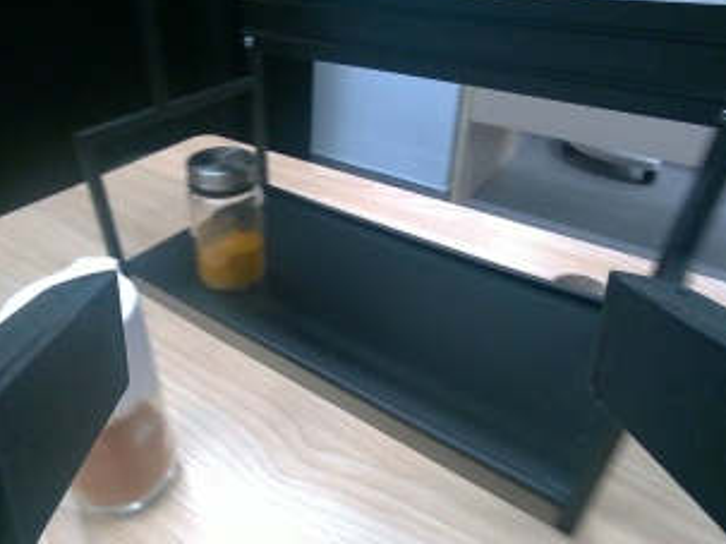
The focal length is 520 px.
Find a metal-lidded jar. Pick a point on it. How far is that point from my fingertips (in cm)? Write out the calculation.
Where the fingertips would meet: pixel (351, 297), depth ≈ 11.2 cm
Metal-lidded jar: pixel (224, 190), depth ≈ 39.0 cm
Forward = object depth − fingertip depth = 39.0 − 11.2 = 27.8 cm
Right of the fingertips ≈ -7.3 cm
Down from the fingertips ≈ -6.0 cm
Distance = √(forward² + right² + down²) = √(27.8² + (-7.3)² + (-6.0)²) = 29.4 cm
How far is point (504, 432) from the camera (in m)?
0.327
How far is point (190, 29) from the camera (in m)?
1.387
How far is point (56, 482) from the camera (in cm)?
7.2
